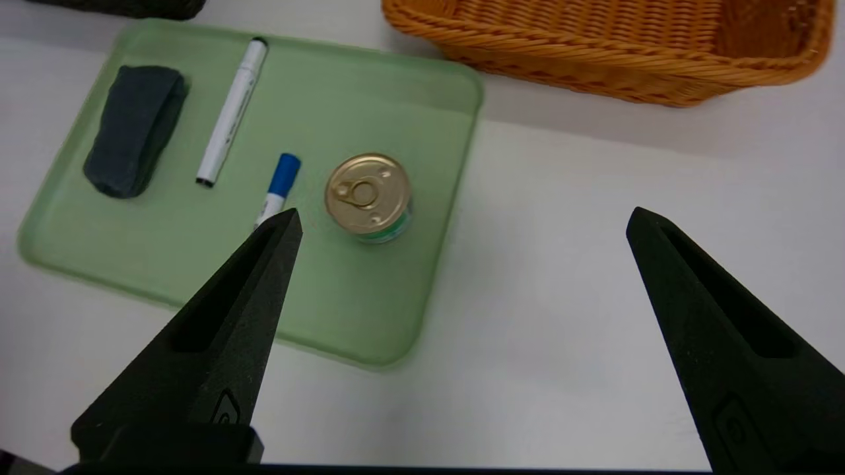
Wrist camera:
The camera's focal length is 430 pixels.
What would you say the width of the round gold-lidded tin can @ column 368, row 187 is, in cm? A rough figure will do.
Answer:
Approximately 7 cm.
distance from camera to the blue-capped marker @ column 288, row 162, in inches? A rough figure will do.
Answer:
14 in, roughly.
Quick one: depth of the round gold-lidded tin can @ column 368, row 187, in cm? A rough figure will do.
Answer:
Close to 33 cm.
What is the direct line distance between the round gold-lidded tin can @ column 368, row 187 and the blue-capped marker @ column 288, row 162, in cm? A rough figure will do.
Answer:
Around 9 cm.
